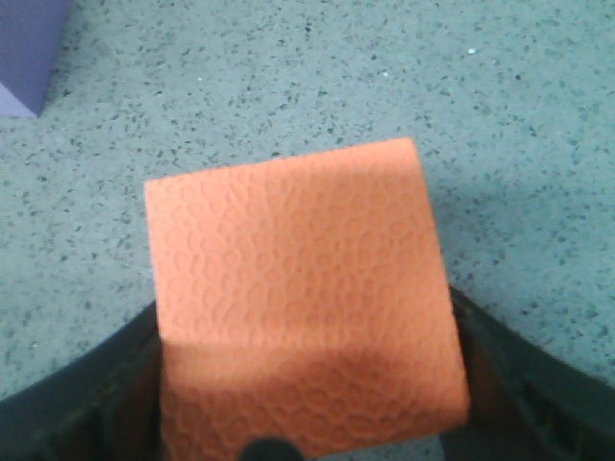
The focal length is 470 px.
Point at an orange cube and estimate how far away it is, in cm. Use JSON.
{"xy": [303, 299], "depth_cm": 9.1}
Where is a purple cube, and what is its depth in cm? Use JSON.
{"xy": [29, 49], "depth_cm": 17.2}
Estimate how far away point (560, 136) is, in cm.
17.2
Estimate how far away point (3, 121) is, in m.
0.180
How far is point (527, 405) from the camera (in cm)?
7.4
